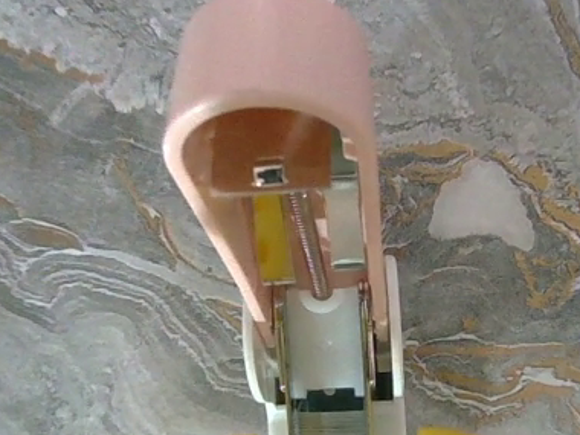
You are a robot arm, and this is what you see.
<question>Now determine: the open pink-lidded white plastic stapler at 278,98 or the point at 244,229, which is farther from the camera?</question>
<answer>The point at 244,229.</answer>
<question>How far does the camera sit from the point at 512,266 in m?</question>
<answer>0.12 meters.</answer>
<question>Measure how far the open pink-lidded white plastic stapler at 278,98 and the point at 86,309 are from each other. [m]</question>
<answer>0.09 meters.</answer>
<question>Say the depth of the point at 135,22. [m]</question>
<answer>0.13 meters.</answer>
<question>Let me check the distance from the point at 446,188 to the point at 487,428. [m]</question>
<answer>0.05 meters.</answer>
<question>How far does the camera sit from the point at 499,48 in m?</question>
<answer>0.12 meters.</answer>
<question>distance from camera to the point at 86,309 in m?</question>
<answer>0.13 meters.</answer>
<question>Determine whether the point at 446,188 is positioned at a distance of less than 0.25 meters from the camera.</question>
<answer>Yep.</answer>
